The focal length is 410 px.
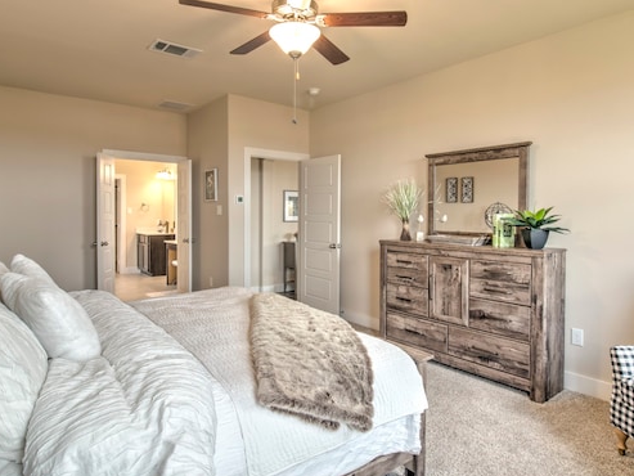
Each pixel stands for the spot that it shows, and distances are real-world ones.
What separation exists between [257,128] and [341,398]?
3.98 metres

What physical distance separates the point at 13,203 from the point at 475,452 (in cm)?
506

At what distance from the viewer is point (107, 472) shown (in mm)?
1063

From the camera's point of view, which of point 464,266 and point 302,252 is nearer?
point 464,266

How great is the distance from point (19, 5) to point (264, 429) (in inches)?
123

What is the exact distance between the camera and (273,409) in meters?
1.43

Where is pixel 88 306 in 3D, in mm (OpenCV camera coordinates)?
(-1261, 379, 2252)

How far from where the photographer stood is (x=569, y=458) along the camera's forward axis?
7.29ft

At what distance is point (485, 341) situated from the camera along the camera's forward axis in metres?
3.14

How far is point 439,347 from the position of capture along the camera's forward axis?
3.43 meters

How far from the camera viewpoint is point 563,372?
10.2 ft

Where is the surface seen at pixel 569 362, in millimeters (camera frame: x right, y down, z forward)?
(1902, 936, 3107)

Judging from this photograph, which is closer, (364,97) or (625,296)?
(625,296)

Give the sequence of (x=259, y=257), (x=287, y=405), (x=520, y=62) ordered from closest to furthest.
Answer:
1. (x=287, y=405)
2. (x=520, y=62)
3. (x=259, y=257)

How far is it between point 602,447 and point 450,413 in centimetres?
82

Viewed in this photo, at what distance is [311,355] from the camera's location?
67.8 inches

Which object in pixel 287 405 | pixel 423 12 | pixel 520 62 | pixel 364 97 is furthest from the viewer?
pixel 364 97

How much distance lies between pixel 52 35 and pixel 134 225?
601 centimetres

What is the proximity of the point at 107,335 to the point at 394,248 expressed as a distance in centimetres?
257

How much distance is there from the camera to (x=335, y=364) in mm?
1680

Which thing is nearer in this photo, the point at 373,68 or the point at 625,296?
the point at 625,296

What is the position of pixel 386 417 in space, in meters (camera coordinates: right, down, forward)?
(0.29, 0.75, 1.72)

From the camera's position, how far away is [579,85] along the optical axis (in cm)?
299
